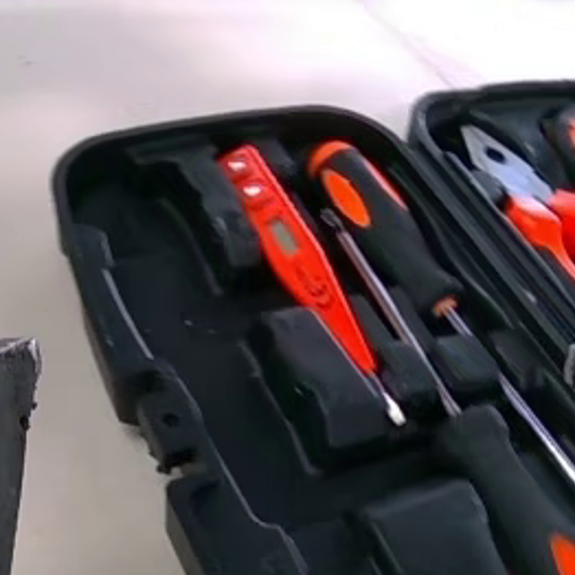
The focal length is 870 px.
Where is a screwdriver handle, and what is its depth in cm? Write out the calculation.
Pixel: (369, 205)
Edges: (360, 243), (407, 211)
Apparent span = √((407 − 360)² + (243 − 211)²) = 57 px
Actual span ≈ 2.1 cm
Distance = focal length × actual span ÷ apparent span = 870 × 2.1 ÷ 57 = 32.1 cm
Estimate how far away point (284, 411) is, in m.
0.262
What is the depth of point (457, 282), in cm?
29.3
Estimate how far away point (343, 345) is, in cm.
26.8
